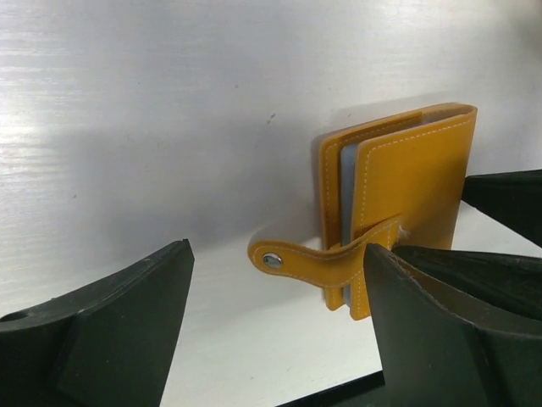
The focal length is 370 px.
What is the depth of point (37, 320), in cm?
6.7
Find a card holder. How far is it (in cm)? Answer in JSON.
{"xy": [411, 144], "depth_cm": 15.8}
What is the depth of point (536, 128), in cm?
21.6
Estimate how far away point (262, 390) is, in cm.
23.2
